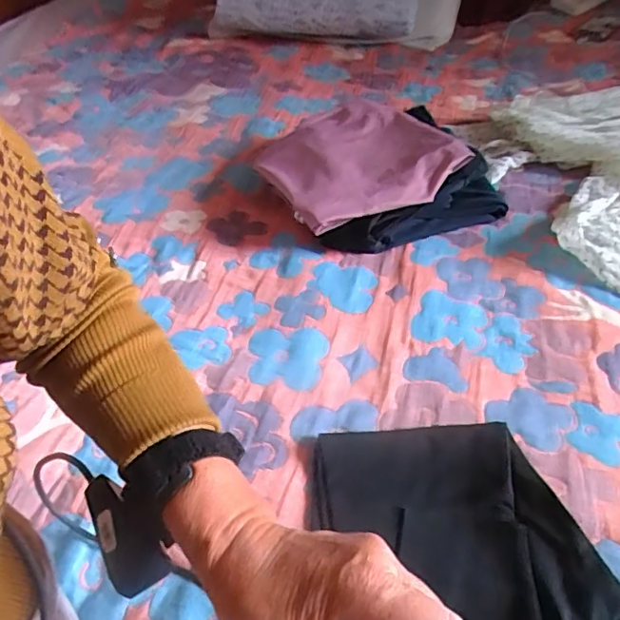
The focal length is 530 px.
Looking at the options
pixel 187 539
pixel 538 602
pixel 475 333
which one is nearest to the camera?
pixel 187 539

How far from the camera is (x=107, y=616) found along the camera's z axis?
16.20 inches

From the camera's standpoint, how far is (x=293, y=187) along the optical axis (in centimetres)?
72.5

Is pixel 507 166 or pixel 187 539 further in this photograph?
pixel 507 166

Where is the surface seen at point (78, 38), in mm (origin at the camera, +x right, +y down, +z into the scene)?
(-633, -742, 1450)

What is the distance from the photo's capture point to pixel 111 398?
0.319 m

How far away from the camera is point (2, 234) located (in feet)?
0.729

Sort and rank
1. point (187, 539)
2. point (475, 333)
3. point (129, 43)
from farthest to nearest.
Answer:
point (129, 43), point (475, 333), point (187, 539)

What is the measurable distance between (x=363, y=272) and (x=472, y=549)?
0.373m

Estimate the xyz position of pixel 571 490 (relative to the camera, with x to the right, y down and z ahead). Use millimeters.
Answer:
(222, 153, 450)

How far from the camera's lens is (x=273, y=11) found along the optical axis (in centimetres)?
130.4

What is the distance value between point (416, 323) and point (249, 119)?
25.10 inches

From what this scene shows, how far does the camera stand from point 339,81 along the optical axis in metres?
1.181

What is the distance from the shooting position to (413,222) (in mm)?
736

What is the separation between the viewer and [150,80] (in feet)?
4.188

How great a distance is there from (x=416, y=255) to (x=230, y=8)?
100.2 cm

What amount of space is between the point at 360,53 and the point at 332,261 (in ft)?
2.629

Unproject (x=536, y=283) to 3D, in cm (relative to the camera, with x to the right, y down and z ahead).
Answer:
(28.1, -3.2, 65.7)

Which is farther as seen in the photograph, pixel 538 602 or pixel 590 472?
pixel 590 472

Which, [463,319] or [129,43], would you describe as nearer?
[463,319]

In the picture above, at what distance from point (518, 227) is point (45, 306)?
2.105ft

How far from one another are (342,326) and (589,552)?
33.0 centimetres

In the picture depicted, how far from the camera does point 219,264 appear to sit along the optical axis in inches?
28.87
